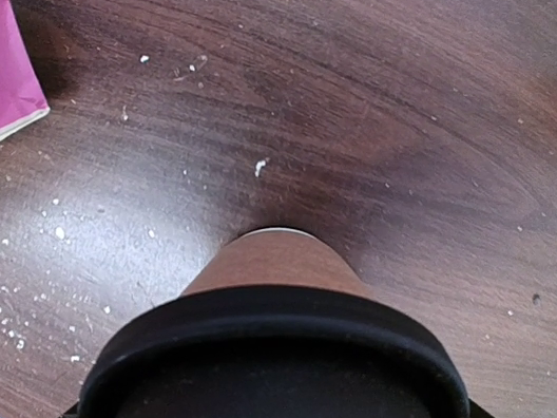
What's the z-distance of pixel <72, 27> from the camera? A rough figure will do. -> approximately 13 centimeters
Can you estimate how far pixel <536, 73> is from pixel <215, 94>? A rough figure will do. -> approximately 15 centimeters
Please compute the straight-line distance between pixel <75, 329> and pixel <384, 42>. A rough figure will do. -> approximately 20 centimeters
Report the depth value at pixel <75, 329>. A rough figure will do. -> approximately 16 centimeters
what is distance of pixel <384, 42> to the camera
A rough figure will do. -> approximately 13 centimeters
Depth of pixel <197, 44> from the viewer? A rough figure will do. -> approximately 13 centimeters
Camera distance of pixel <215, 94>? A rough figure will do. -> approximately 14 centimeters
